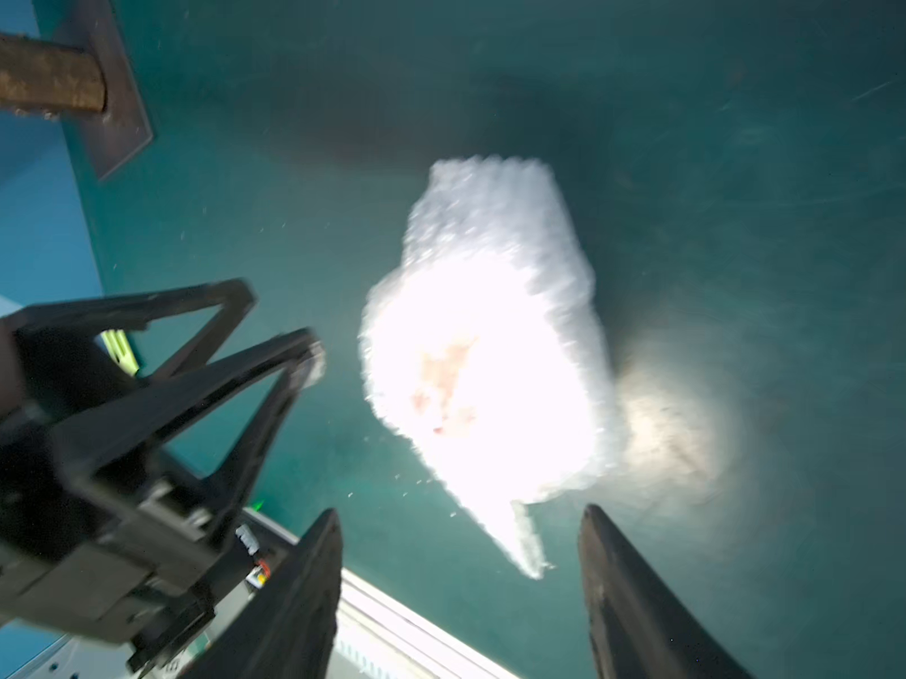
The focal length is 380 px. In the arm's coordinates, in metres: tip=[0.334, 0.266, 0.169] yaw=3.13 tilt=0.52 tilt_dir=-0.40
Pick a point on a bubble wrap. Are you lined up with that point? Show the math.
Bubble wrap: pixel (490, 352)
Spot straight below the gripper: (532, 421)
Offset right in the picture ≈ -0.019 m
Offset up in the picture ≈ 0.025 m
Picture right, in the arm's axes = (cos(yaw), sin(yaw)) = (cos(3.13), sin(3.13)) = (-1.000, 0.012)
Picture up, in the arm's axes = (-sin(yaw), cos(yaw)) = (-0.012, -1.000)
Move = offset right · picture right + offset up · picture up = -0.019 · (-1.000, 0.012) + 0.025 · (-0.012, -1.000) = (0.019, -0.025) m
Target = tip + move = (0.334, 0.266) + (0.019, -0.025) = (0.353, 0.241) m
Length of the move = √(0.019² + (-0.025)²) = 0.031 m
Lined up (within 0.02 m)? 0.031 ≥ 0.02, so no
